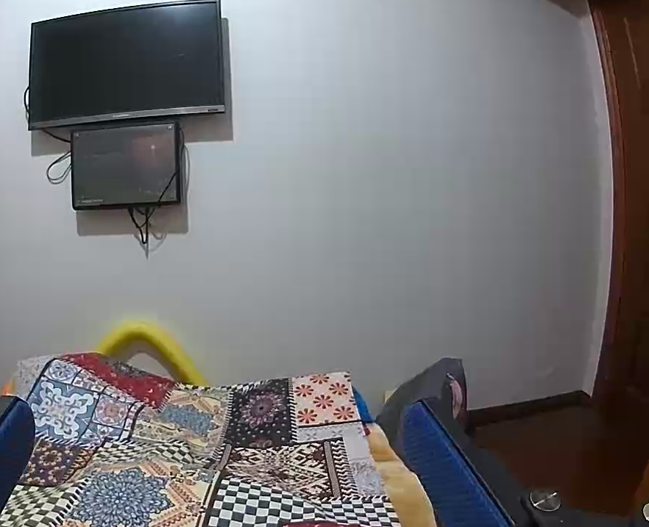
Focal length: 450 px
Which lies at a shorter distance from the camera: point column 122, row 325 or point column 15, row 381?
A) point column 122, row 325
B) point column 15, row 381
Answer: B
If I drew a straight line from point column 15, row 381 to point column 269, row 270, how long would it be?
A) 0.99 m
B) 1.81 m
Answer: A
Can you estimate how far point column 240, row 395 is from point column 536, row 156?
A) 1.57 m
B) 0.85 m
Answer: A
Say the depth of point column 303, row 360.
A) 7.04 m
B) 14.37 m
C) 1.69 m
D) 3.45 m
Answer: C
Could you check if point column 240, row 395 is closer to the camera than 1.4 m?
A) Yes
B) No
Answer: A
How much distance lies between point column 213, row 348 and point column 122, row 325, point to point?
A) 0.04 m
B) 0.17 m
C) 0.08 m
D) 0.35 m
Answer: D
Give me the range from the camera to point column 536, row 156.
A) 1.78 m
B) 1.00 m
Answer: A
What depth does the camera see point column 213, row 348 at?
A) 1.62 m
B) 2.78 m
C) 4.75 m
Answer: A
